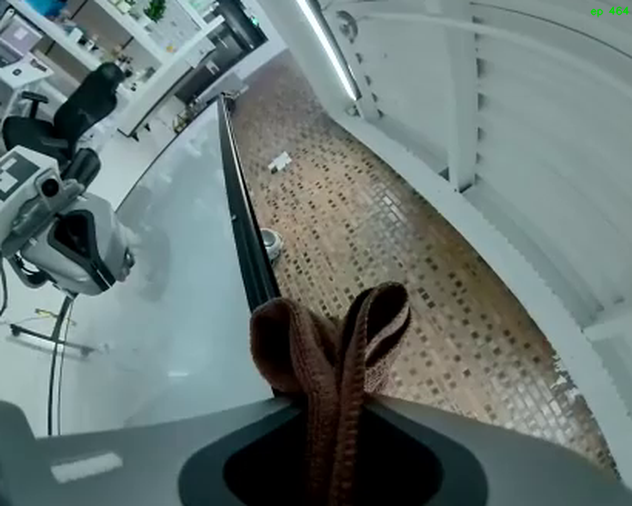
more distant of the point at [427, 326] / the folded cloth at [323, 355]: The point at [427, 326]
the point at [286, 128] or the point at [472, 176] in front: The point at [472, 176]
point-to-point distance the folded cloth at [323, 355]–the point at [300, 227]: 2.20 meters
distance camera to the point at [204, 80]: 4.75 meters
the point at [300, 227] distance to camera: 2.27 meters
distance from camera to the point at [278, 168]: 2.86 meters
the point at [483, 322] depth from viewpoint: 1.23 meters
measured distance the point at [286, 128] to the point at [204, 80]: 3.57 meters
